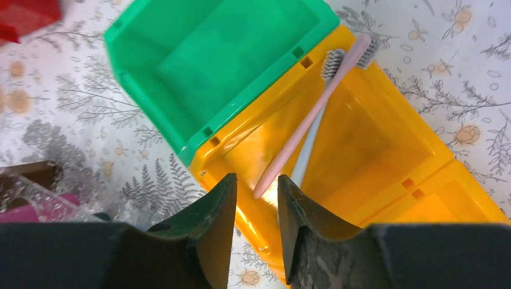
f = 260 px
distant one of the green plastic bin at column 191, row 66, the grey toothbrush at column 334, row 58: the green plastic bin
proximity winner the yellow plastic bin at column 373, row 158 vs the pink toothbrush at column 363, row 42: the pink toothbrush
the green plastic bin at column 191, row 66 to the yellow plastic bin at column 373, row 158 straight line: 209 mm
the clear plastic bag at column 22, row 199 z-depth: 250 mm
